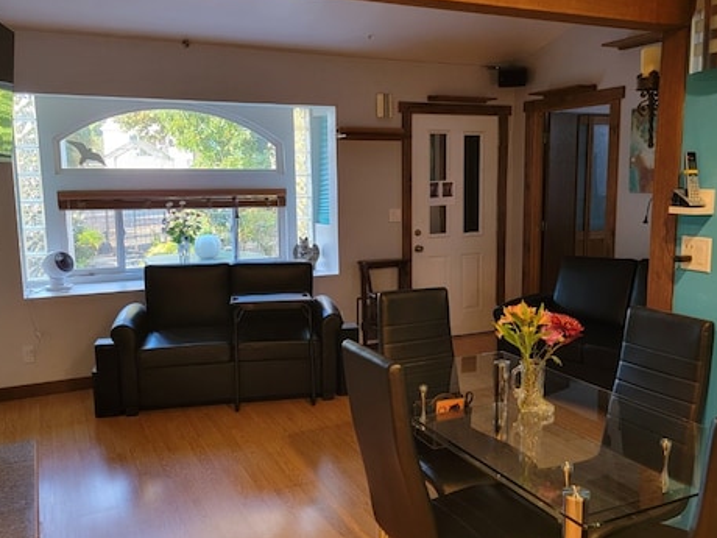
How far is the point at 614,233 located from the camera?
16.5 feet

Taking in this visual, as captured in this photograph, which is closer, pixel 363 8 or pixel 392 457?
pixel 392 457

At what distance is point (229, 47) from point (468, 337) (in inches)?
127

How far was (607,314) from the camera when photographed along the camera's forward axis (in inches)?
175

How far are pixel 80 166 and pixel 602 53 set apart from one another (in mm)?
4067

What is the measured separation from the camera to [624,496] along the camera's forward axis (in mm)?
1813

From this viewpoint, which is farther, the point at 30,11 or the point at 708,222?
the point at 30,11

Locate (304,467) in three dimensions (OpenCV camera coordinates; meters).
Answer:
(-0.28, 1.05, 3.46)

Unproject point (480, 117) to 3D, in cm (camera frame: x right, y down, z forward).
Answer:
(111, -138, 581)

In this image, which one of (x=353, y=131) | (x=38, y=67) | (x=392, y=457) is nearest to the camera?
(x=392, y=457)

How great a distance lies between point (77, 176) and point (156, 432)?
208cm

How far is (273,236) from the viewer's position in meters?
5.57

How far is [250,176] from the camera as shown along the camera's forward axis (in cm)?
541

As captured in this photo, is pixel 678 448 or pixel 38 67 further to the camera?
pixel 38 67

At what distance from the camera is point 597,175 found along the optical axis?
20.3 ft

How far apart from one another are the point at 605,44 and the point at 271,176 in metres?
2.78

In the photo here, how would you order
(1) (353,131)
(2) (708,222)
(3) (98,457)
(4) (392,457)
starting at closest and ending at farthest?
(4) (392,457) < (2) (708,222) < (3) (98,457) < (1) (353,131)

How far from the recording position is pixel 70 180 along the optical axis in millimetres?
4856

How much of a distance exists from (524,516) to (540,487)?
24cm

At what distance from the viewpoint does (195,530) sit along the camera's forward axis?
2.87 m

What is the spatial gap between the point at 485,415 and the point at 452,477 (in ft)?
0.88

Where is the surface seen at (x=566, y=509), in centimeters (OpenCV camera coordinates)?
(55, 63, 170)

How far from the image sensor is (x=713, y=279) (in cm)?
225
